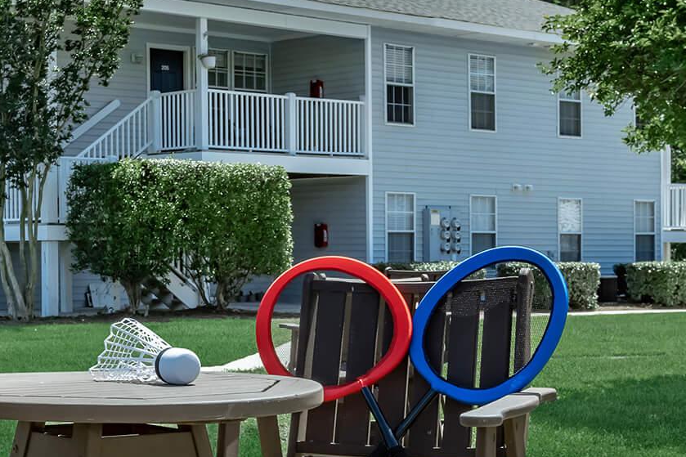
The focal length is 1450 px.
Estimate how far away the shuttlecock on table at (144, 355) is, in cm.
309.6
